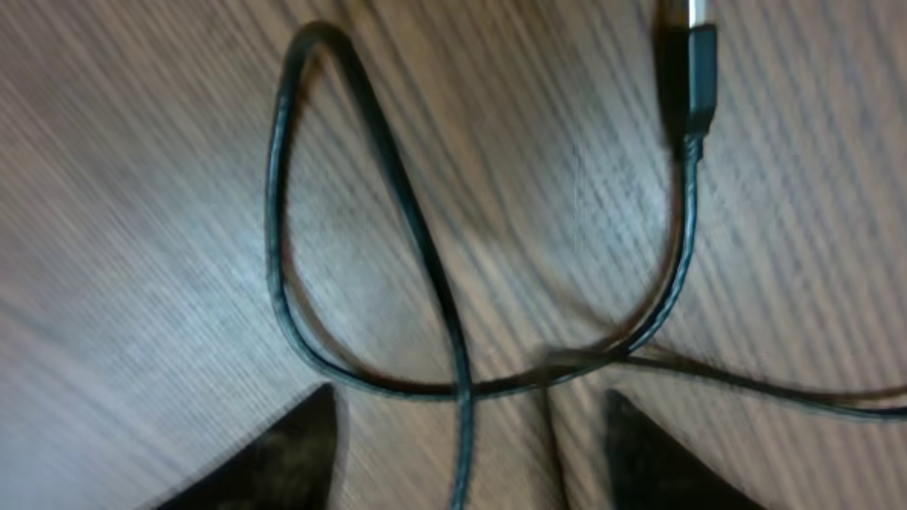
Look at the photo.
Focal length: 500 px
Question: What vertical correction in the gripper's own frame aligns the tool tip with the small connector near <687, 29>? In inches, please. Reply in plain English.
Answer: The TCP, moving up or down in the gripper's frame to center on the small connector near <687, 29>, needs to go 2.5 inches up.

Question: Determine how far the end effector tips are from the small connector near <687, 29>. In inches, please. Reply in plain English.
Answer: The gap from the gripper tips to the small connector near <687, 29> is around 4.0 inches.

